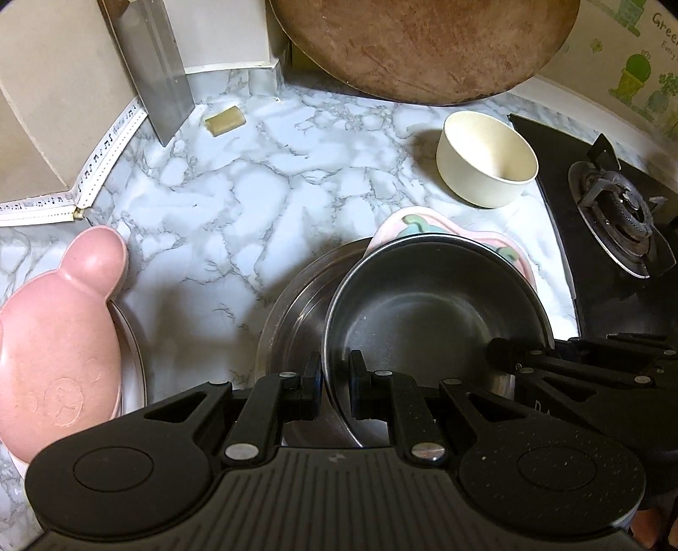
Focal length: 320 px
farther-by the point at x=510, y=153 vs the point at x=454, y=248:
153mm.
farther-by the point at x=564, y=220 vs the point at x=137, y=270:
49mm.
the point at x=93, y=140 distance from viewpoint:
234mm.
